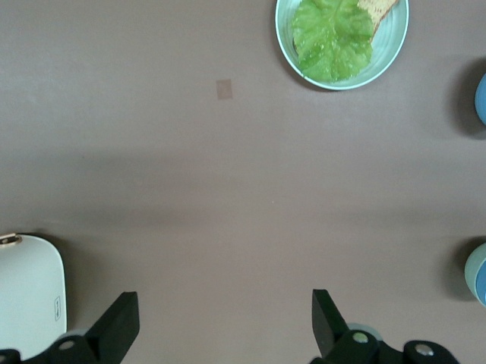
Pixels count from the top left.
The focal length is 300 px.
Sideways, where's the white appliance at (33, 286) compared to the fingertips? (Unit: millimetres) left by 304 mm
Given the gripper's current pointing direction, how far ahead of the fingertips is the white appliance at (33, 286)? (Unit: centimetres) 25.8 cm
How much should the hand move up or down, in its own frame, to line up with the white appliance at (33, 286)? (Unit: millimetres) down by 110 mm
